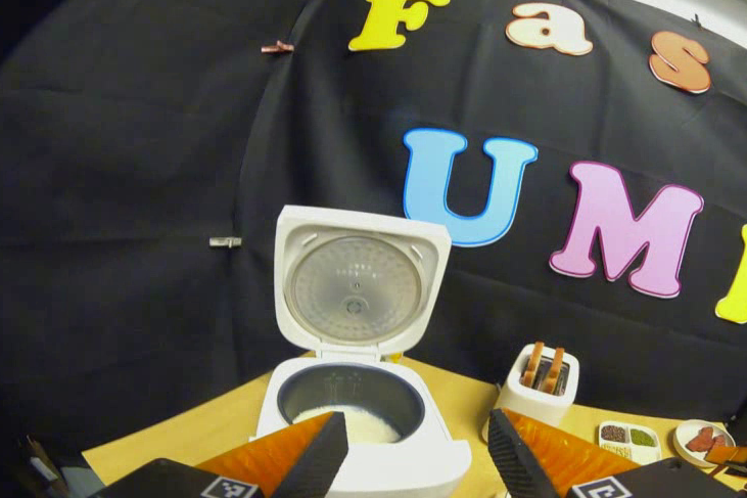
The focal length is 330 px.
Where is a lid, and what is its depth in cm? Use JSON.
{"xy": [359, 259], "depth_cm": 43.0}
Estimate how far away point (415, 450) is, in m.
0.27
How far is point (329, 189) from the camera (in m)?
0.80
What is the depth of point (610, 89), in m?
0.56
